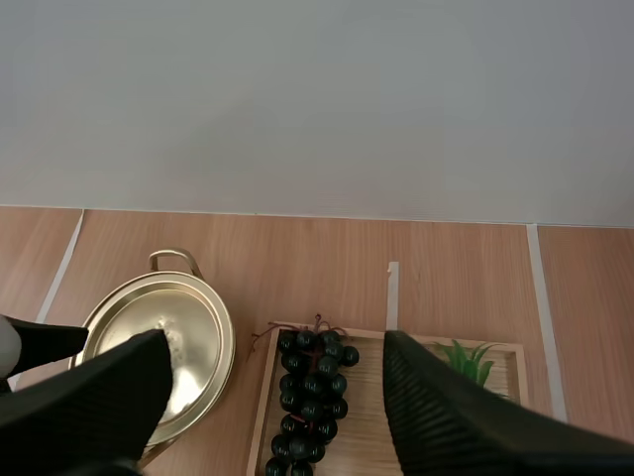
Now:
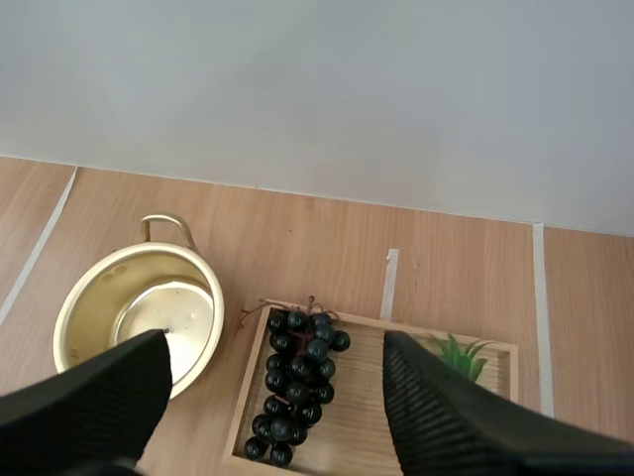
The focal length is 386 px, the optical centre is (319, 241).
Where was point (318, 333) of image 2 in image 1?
[327, 350]
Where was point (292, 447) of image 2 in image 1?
[312, 465]
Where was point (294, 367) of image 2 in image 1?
[307, 385]
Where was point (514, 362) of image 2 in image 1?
[521, 362]
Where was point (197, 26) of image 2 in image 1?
[187, 74]
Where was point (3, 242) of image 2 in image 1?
[19, 288]
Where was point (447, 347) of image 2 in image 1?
[453, 353]
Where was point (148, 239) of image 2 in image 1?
[156, 274]
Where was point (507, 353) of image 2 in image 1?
[513, 353]
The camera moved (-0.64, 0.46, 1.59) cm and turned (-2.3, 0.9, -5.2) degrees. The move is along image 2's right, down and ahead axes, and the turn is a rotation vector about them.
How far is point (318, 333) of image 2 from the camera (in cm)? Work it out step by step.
Match in image 1: (327, 350)
Lens distortion: small
Corrected for the turn = (327, 350) rotated by (2.3, -0.9, 5.2) degrees = (312, 333)
Shift in x = 312 - 318 = -6 px, too small to triangulate
Depth by eye ≈ 36.9 cm
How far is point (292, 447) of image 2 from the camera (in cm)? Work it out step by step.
Match in image 1: (312, 465)
Lens distortion: small
Corrected for the turn = (312, 465) rotated by (2.3, -0.9, 5.2) degrees = (287, 443)
Shift in x = 287 - 292 = -5 px, too small to triangulate
Depth by eye ≈ 37.0 cm
